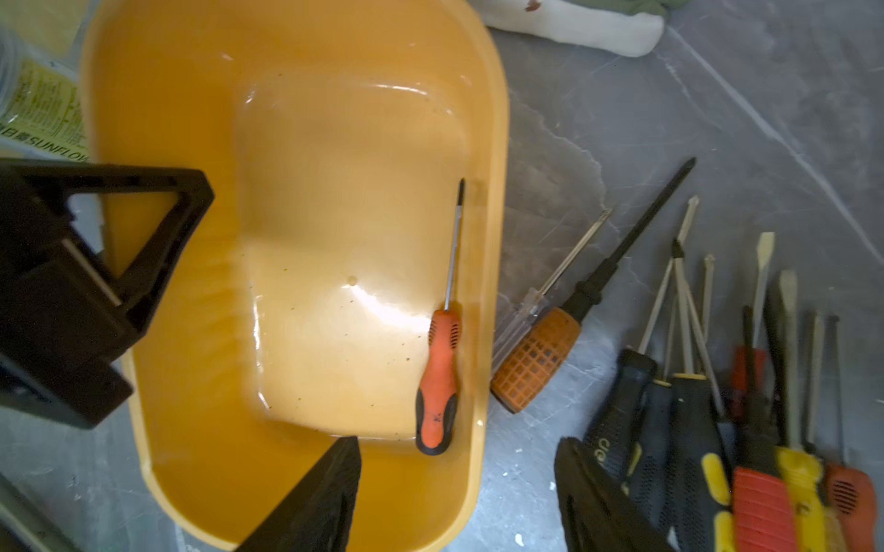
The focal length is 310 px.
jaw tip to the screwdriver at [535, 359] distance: 10 centimetres
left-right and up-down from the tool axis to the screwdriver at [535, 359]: right: 5 centimetres; down: 3 centimetres
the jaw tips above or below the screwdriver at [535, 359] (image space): below
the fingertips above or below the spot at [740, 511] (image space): above
